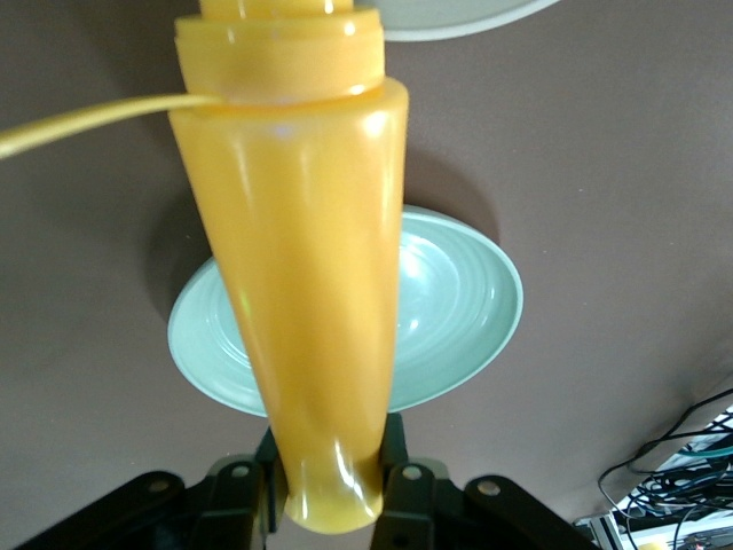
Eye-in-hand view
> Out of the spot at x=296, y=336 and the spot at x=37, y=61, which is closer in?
The spot at x=296, y=336
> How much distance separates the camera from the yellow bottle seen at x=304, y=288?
8.2 centimetres
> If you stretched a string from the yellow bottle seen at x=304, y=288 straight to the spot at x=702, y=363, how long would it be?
49.4 centimetres
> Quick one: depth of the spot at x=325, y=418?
10.5 centimetres
